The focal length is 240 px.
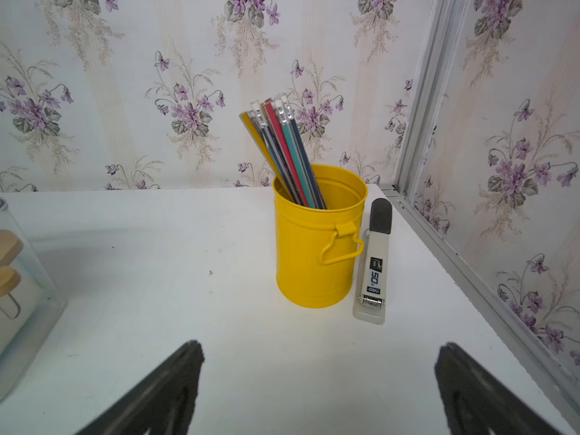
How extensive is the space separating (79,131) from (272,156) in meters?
0.431

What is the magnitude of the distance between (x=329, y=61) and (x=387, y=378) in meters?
0.462

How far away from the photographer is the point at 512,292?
31.3 centimetres

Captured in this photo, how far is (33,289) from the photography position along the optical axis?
0.260 m

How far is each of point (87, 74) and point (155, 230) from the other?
274mm

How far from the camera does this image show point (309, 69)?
1.462ft

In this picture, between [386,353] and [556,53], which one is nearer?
[386,353]

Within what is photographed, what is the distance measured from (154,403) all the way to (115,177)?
0.528 metres

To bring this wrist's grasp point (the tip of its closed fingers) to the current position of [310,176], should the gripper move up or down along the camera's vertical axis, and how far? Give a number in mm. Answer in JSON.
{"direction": "up", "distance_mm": 87}

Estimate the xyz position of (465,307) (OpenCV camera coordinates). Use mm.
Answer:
(200, 95, 258)

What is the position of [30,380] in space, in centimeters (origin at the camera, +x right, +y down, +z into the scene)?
(-20.2, 11.9, 21.5)

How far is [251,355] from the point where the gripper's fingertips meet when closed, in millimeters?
152

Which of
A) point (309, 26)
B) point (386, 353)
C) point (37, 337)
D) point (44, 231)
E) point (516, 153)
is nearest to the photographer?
point (386, 353)

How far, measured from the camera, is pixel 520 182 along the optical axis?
0.303 m

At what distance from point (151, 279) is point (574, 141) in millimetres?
502

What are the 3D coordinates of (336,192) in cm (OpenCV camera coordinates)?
(5.7, -2.8, 28.7)

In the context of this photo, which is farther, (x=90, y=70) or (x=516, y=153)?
(x=90, y=70)

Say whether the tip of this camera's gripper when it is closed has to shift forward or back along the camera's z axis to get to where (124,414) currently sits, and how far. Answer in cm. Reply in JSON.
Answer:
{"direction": "back", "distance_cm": 2.5}

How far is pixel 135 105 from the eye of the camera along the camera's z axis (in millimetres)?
454

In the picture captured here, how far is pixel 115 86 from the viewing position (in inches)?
17.29

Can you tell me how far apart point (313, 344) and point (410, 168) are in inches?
17.37

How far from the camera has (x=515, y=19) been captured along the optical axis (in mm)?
297

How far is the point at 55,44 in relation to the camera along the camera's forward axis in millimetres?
409

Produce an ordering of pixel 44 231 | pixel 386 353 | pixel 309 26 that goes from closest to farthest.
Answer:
pixel 386 353
pixel 44 231
pixel 309 26

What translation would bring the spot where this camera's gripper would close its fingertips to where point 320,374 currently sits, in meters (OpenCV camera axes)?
(0.017, 0.076, 0.115)

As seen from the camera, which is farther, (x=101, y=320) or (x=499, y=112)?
(x=499, y=112)

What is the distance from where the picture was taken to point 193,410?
0.346 ft
